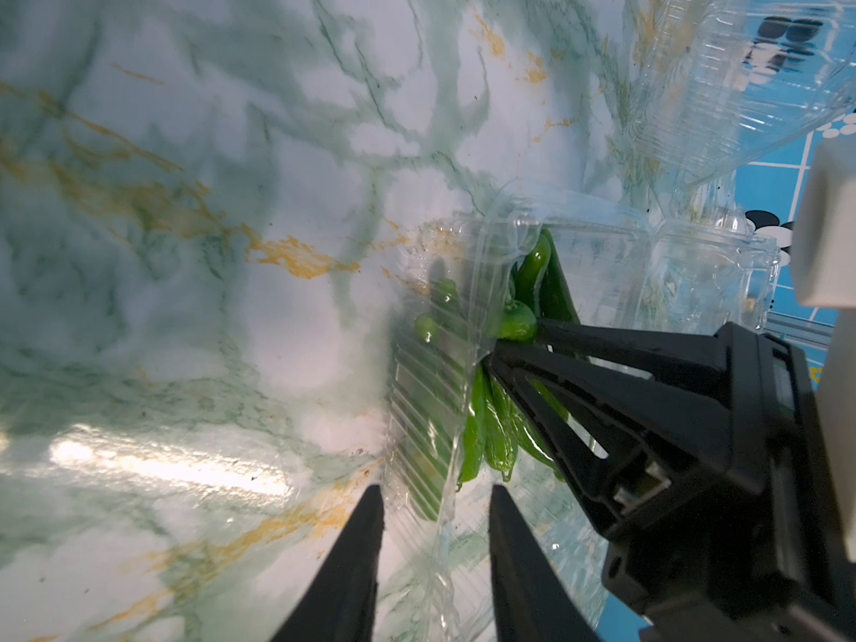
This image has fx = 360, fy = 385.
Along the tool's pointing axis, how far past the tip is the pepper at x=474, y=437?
Around 6.2 centimeters to go.
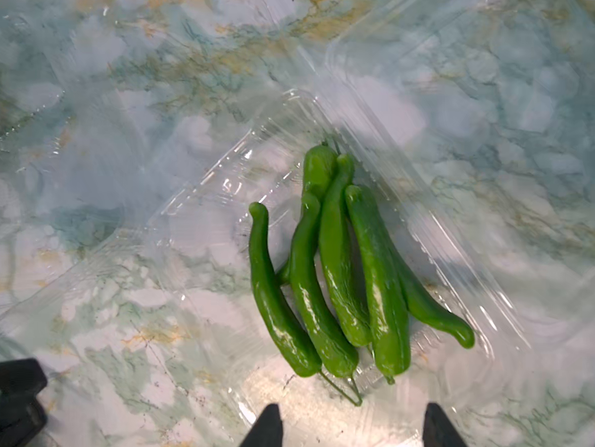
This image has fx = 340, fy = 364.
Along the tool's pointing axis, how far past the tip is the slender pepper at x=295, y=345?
Around 8.9 centimeters to go.
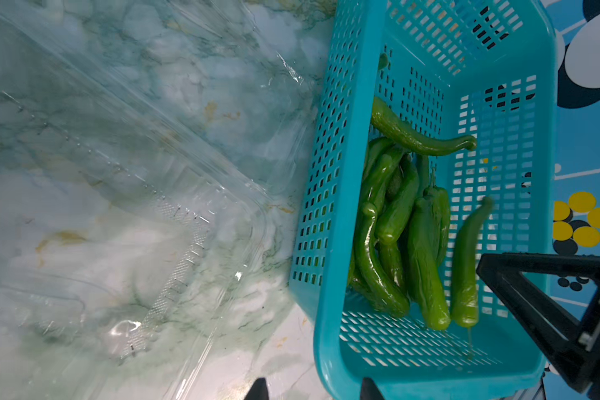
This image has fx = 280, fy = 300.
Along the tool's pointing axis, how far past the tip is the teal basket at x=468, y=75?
Around 34.0 centimeters to go.
